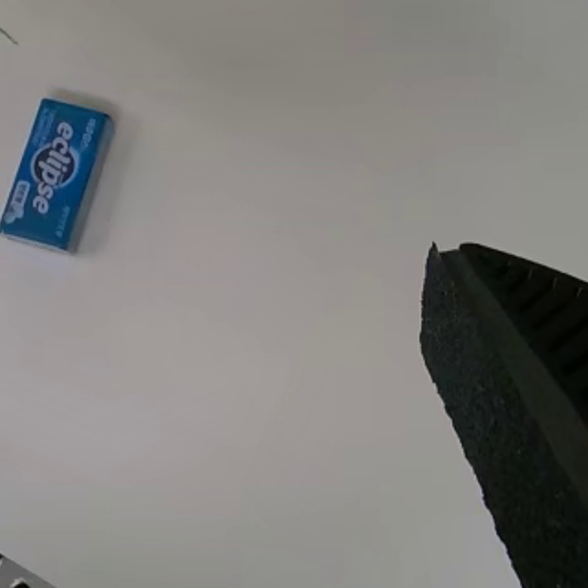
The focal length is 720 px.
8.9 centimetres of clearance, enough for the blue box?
Yes
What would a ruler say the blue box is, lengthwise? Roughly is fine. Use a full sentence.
Measured along its longest side, the blue box is about 8 centimetres.
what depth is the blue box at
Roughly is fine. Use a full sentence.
The blue box has a depth from the camera of 37 centimetres.
